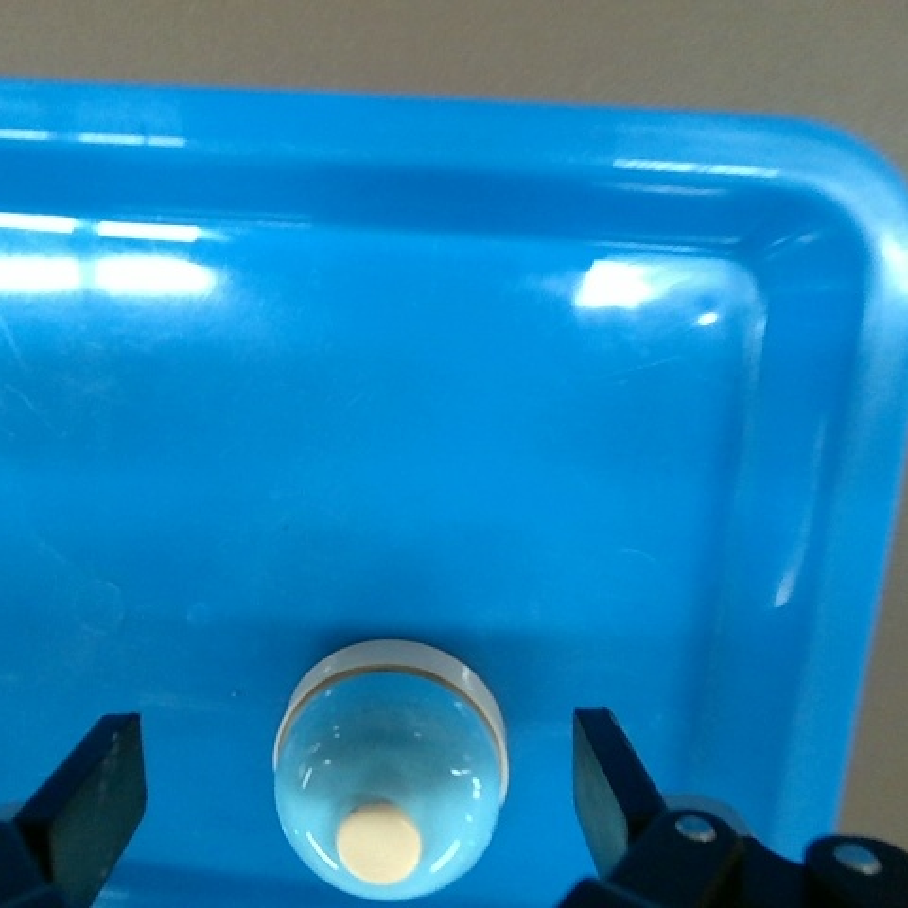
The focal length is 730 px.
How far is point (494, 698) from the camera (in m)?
0.202
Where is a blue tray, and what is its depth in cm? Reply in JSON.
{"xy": [886, 379], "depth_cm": 15.4}
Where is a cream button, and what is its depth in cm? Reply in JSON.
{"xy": [379, 848], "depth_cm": 16.6}
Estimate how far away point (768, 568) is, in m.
0.177
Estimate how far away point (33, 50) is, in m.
0.185
